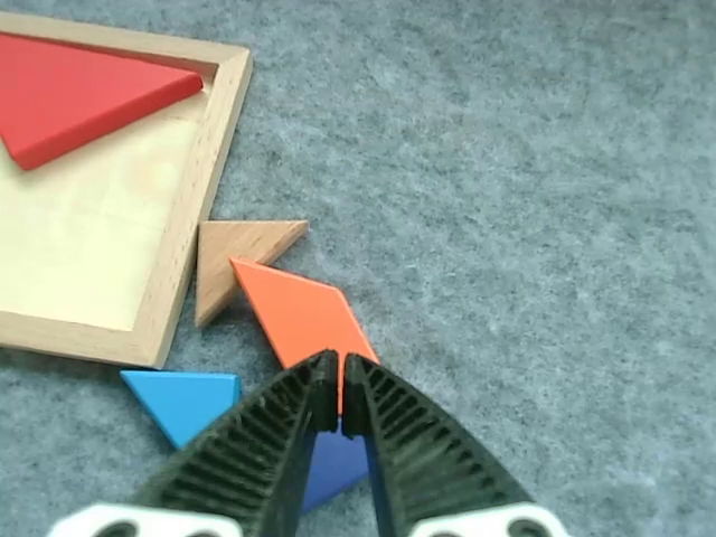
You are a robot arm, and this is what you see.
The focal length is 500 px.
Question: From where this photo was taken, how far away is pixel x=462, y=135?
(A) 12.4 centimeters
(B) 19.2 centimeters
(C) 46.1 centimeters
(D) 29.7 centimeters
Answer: B

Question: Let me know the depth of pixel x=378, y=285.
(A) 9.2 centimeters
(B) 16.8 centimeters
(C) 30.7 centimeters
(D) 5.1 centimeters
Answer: B

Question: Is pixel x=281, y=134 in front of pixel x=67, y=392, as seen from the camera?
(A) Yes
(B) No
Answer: B

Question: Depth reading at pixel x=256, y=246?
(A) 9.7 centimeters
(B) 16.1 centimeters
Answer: B

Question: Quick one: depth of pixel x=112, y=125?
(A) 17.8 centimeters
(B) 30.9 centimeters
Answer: A

